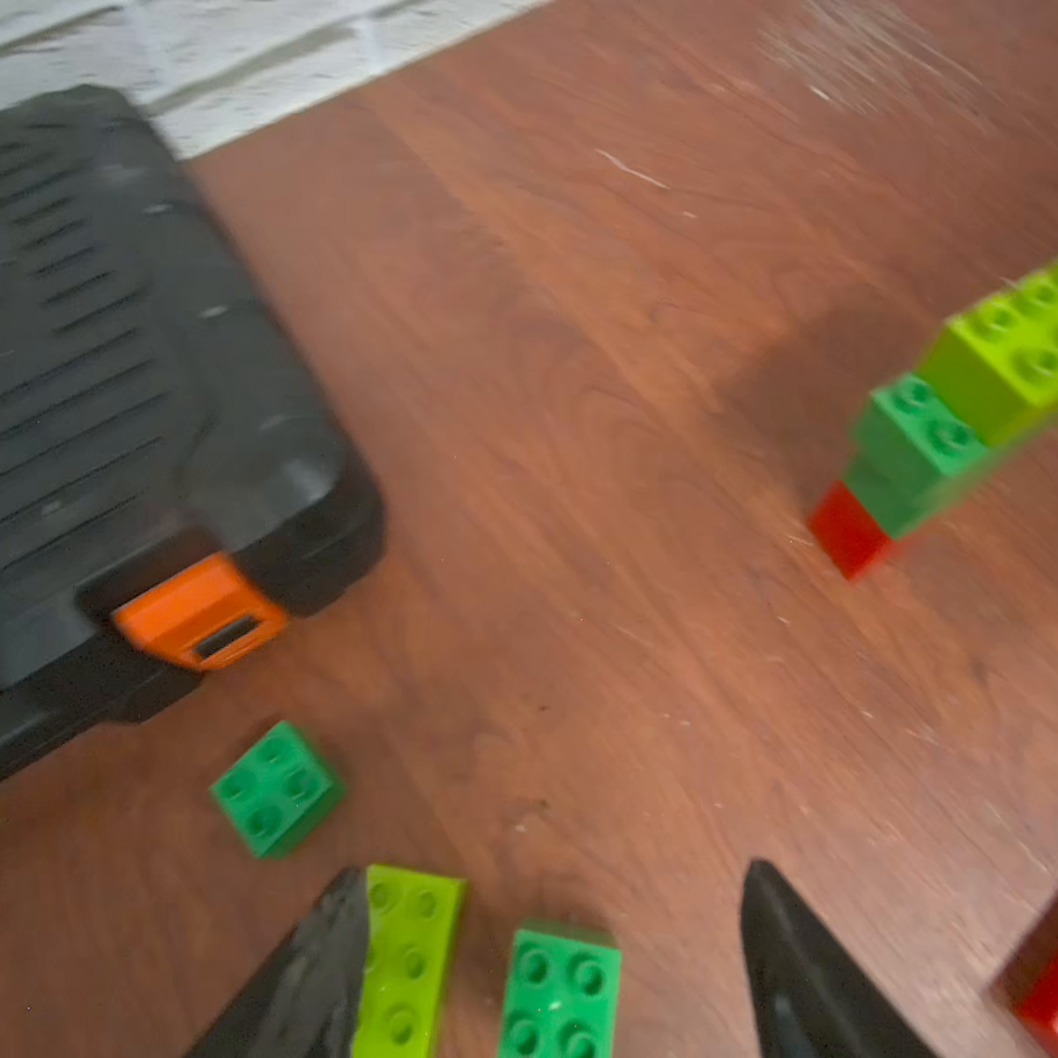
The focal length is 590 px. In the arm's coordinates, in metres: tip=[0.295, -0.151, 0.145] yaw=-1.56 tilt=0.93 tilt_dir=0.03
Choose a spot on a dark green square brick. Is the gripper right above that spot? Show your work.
Dark green square brick: pixel (558, 990)
Going straight down, the gripper lands at: (574, 867)
Offset right in the image ≈ -0.004 m
Offset up in the image ≈ -0.029 m
Image right, in the arm's axes = (cos(yaw), sin(yaw)) = (cos(-1.56), sin(-1.56)) = (0.011, -1.000)
Image up, in the arm's axes = (-sin(yaw), cos(yaw)) = (1.000, 0.011)
Move = offset right · image right + offset up · image up = -0.004 · (0.011, -1.000) + (-0.029) · (1.000, 0.011) = (-0.029, 0.004) m
New position = tip + move = (0.295, -0.151) + (-0.029, 0.004) = (0.266, -0.147) m
Length of the move = √((-0.029)² + 0.004²) = 0.029 m
Lined up (within 0.02 m)? 0.029 ≥ 0.02, so no
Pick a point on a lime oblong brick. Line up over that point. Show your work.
Lime oblong brick: pixel (410, 964)
Going straight down, the gripper lands at: (574, 867)
Offset right in the image ≈ -0.053 m
Offset up in the image ≈ -0.025 m
Image right, in the arm's axes = (cos(yaw), sin(yaw)) = (cos(-1.56), sin(-1.56)) = (0.011, -1.000)
Image up, in the arm's axes = (-sin(yaw), cos(yaw)) = (1.000, 0.011)
Move = offset right · image right + offset up · image up = -0.053 · (0.011, -1.000) + (-0.025) · (1.000, 0.011) = (-0.026, 0.053) m
New position = tip + move = (0.295, -0.151) + (-0.026, 0.053) = (0.269, -0.098) m
Length of the move = √((-0.026)² + 0.053²) = 0.059 m
Already lined up (within 0.02 m)? 0.059 ≥ 0.02, so no
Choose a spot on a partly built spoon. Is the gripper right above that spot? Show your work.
Partly built spoon: pixel (1010, 385)
Going straight down, the gripper lands at: (574, 867)
Offset right in the image ≈ 0.122 m
Offset up in the image ≈ 0.111 m
Image right, in the arm's axes = (cos(yaw), sin(yaw)) = (cos(-1.56), sin(-1.56)) = (0.011, -1.000)
Image up, in the arm's axes = (-sin(yaw), cos(yaw)) = (1.000, 0.011)
Move = offset right · image right + offset up · image up = 0.122 · (0.011, -1.000) + 0.111 · (1.000, 0.011) = (0.112, -0.121) m
New position = tip + move = (0.295, -0.151) + (0.112, -0.121) = (0.407, -0.272) m
Length of the move = √(0.112² + (-0.121)²) = 0.165 m
Lined up (within 0.02 m)? 0.165 ≥ 0.02, so no
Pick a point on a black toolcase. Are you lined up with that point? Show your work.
Black toolcase: pixel (1, 411)
Going straight down, the gripper lands at: (574, 867)
Offset right in the image ≈ -0.206 m
Offset up in the image ≈ 0.141 m
Image right, in the arm's axes = (cos(yaw), sin(yaw)) = (cos(-1.56), sin(-1.56)) = (0.011, -1.000)
Image up, in the arm's axes = (-sin(yaw), cos(yaw)) = (1.000, 0.011)
Move = offset right · image right + offset up · image up = -0.206 · (0.011, -1.000) + 0.141 · (1.000, 0.011) = (0.139, 0.208) m
New position = tip + move = (0.295, -0.151) + (0.139, 0.208) = (0.434, 0.057) m
Length of the move = √(0.139² + 0.208²) = 0.250 m
Lined up (within 0.02 m)? 0.250 ≥ 0.02, so no
